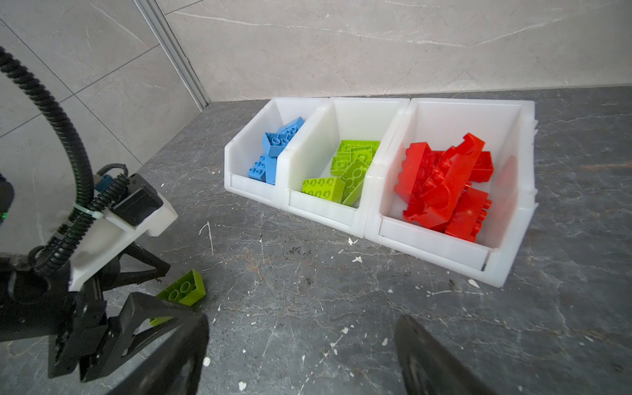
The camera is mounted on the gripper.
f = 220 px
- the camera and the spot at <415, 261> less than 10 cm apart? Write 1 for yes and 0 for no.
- 0
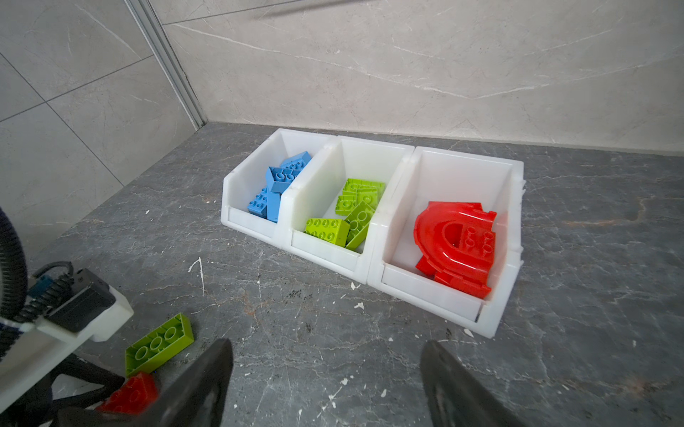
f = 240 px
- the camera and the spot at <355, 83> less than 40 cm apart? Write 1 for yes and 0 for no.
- 0
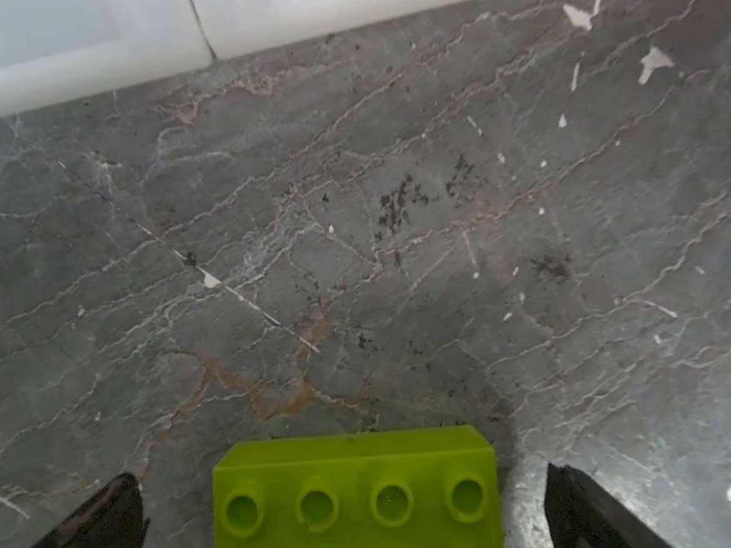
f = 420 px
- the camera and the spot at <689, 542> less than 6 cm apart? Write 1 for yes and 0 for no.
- 0
